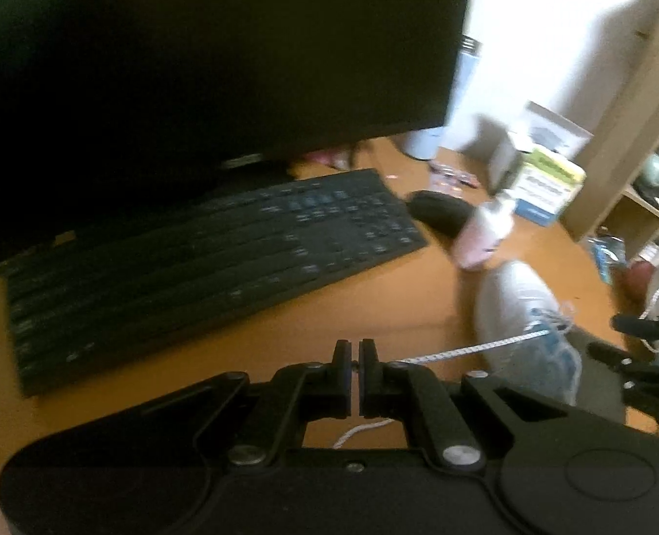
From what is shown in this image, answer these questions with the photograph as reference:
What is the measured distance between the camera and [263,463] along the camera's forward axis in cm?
5.7

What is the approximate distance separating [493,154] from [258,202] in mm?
492

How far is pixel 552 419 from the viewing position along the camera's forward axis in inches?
2.50

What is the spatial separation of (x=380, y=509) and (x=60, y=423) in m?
0.286

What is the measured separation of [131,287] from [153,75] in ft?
0.569

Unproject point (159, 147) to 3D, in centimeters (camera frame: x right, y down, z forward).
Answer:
(-11.1, -7.7, 20.8)

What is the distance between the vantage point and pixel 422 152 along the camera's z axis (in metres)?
0.547

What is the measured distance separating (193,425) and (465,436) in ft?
0.181

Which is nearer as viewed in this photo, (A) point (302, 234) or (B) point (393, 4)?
(B) point (393, 4)

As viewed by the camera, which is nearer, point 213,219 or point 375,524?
point 375,524

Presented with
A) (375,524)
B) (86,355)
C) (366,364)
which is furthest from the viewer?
(86,355)

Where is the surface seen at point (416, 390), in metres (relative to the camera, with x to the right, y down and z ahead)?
(0.021, 0.031, 0.086)

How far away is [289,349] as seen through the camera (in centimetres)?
30.3

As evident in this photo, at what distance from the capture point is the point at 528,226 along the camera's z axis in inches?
20.45

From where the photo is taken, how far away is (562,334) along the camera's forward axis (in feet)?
0.829

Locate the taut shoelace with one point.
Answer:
(469,350)

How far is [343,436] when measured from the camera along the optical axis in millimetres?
261

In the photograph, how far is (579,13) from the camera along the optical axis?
0.382m
